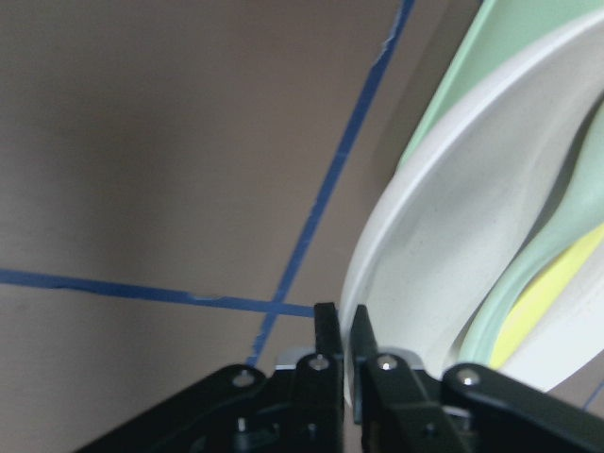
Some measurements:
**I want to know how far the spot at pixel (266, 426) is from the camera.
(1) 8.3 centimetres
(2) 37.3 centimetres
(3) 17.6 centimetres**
(1)

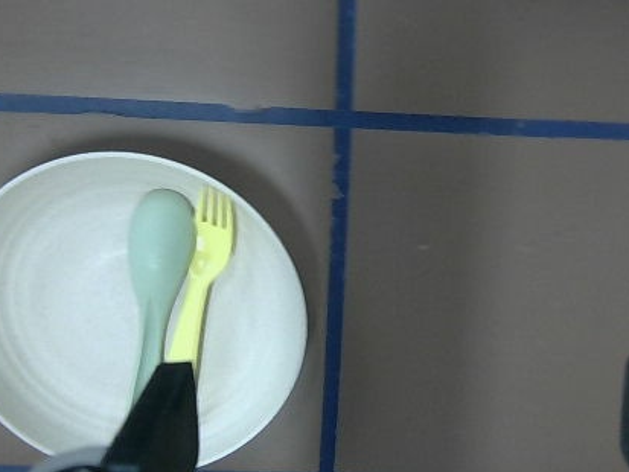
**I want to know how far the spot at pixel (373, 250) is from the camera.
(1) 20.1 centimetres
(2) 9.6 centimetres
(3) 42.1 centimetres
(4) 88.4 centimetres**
(3)

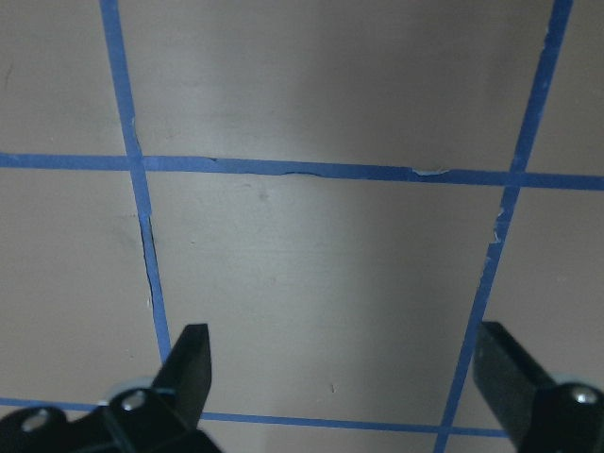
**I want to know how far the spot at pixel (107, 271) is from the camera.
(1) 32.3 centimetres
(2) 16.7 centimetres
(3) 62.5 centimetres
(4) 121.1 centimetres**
(1)

